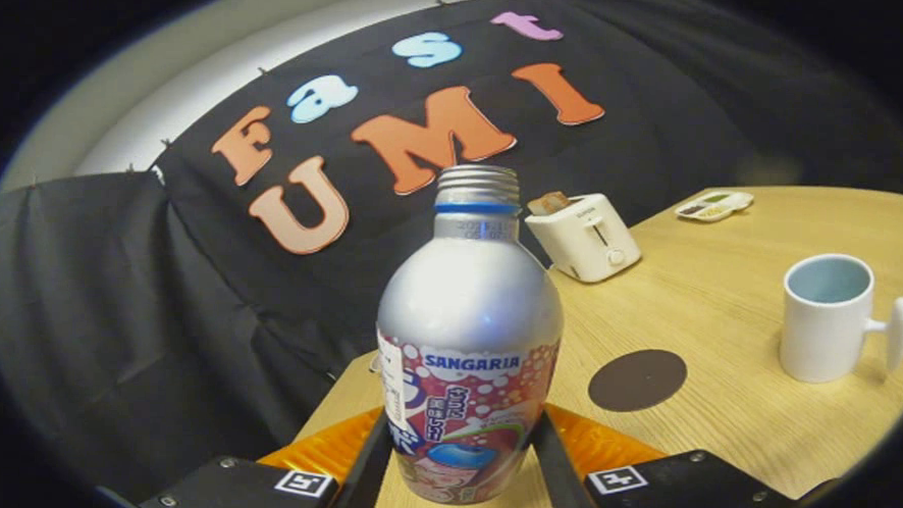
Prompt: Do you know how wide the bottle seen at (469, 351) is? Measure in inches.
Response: 2.3 in

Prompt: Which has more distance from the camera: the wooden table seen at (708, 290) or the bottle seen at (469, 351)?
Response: The wooden table

